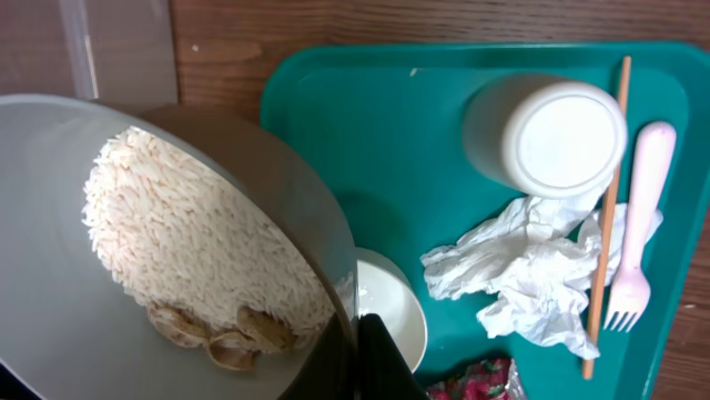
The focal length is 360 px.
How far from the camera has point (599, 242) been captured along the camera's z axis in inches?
8.84

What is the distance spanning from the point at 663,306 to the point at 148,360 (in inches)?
12.68

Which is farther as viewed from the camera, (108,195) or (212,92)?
(212,92)

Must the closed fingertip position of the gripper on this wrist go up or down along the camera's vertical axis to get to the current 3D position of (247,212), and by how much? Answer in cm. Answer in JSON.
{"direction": "up", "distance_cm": 3.0}

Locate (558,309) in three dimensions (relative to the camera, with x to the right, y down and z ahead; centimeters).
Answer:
(14.9, 7.9, 26.3)

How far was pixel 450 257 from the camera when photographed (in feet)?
0.89

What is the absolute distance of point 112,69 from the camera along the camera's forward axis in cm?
21.4

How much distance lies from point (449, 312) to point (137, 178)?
0.820ft

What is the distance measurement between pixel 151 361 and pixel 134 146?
0.08 m

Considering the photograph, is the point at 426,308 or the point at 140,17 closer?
the point at 140,17

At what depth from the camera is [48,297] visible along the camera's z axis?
12.4cm

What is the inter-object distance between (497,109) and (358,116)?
102 mm

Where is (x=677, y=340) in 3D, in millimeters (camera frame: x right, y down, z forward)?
(248, 107, 276)

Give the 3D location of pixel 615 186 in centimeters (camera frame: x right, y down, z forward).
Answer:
(16.8, -1.0, 23.2)

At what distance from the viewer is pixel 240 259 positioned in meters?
0.13

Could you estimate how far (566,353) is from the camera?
290 mm

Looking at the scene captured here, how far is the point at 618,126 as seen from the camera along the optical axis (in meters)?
0.16

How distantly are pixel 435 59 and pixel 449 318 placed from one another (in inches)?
7.88

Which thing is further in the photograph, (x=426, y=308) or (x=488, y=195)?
(x=426, y=308)

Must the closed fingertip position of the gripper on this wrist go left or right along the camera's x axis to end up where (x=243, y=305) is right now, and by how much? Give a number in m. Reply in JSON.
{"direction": "left", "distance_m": 0.042}

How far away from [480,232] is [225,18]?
9.44 inches

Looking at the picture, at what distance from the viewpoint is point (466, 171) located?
0.854 ft

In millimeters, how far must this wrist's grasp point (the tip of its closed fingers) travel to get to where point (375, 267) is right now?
165

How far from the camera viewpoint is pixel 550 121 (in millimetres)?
164

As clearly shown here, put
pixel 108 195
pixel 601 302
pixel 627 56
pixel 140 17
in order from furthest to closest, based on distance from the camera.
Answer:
pixel 601 302, pixel 140 17, pixel 627 56, pixel 108 195

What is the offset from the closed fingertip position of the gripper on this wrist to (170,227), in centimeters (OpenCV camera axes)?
(-6.5, -2.5, 3.3)

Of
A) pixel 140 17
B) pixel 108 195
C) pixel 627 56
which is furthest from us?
pixel 140 17
